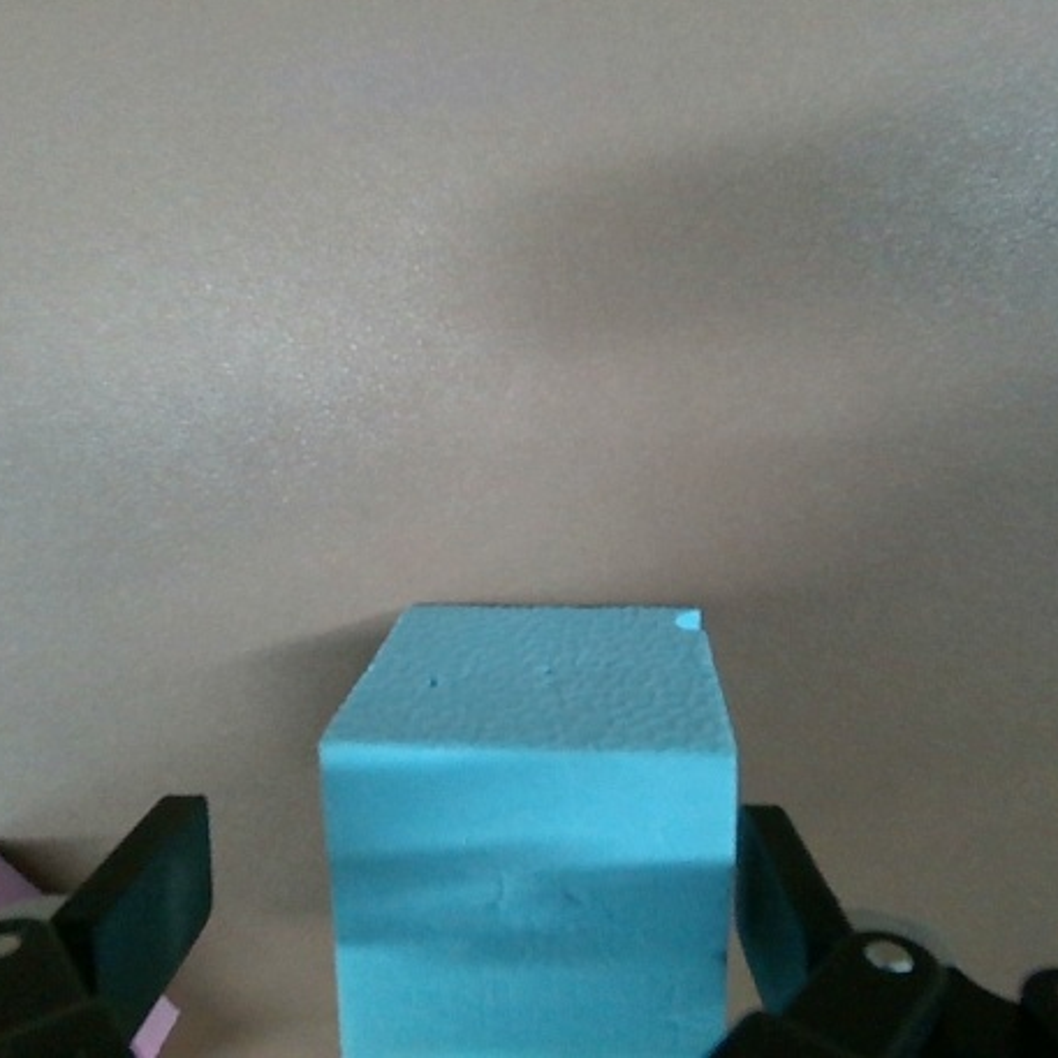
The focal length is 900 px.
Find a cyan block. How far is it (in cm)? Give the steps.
Position in the image: (531, 797)
Edge pixels: (327, 832), (735, 832)
Size in pixels = 735 - 327 = 408 px
Actual size ≈ 5.9 cm
Distance from the camera = focal length * actual size / size in pixels = 900 * 5.9 / 408 = 13.0 cm
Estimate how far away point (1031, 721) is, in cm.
17.9
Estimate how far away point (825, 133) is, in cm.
15.8
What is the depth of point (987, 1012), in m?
0.101
